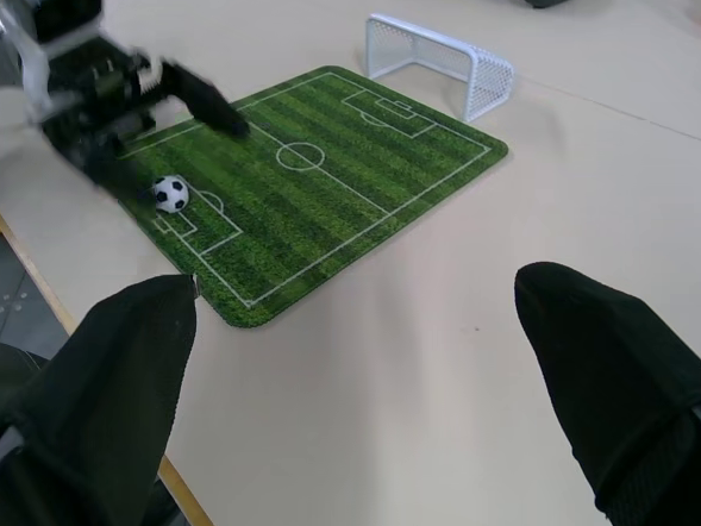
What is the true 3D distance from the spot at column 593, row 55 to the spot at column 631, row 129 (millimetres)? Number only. 145
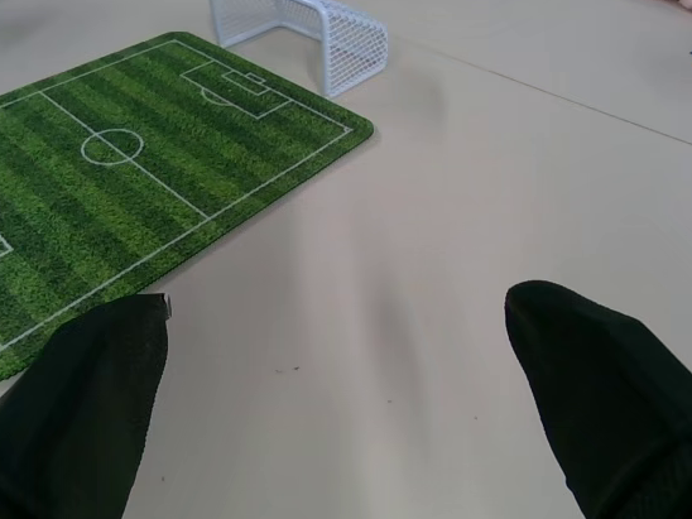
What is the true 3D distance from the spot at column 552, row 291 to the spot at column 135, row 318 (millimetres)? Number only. 72
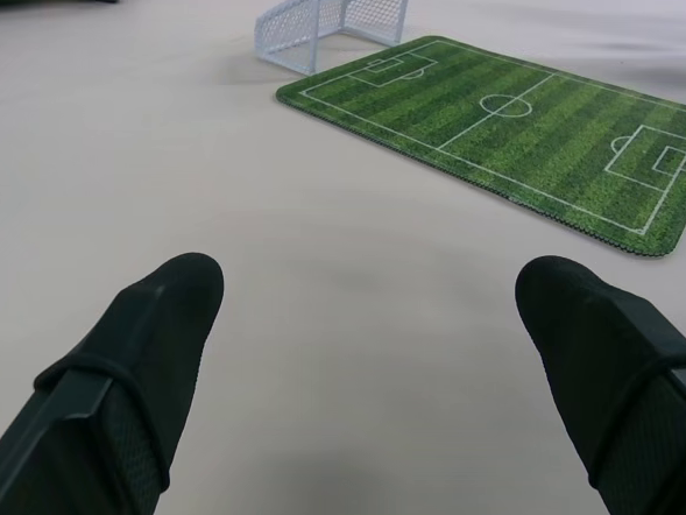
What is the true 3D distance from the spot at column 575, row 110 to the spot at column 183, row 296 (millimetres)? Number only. 298
